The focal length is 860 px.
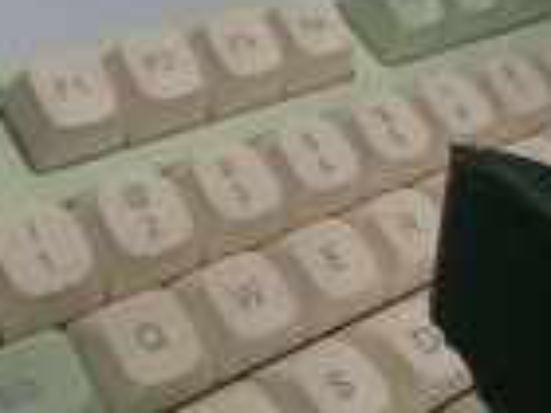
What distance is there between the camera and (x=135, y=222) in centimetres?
13.4

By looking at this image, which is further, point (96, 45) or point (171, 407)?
point (96, 45)

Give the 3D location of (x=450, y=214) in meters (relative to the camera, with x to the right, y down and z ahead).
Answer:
(0.019, 0.001, 0.103)

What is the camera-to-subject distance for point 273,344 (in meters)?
0.136

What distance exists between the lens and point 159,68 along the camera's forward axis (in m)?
0.153

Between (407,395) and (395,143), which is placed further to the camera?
(395,143)

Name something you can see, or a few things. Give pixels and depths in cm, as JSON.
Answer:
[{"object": "Q-A-Z keys", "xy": [155, 344], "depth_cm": 12.5}]

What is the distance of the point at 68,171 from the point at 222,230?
28 millimetres

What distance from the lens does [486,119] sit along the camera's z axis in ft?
0.595

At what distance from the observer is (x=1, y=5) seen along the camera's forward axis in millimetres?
207

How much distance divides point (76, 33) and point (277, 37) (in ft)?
0.203

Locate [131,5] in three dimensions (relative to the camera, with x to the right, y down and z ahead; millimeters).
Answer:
(-38, -53, 223)

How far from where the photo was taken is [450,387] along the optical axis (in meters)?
0.143

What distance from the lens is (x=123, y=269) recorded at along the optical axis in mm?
132

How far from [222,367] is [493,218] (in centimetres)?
5.2

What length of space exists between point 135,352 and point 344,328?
4.0 cm

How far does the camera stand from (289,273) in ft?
0.474

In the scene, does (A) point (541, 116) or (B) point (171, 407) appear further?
(A) point (541, 116)
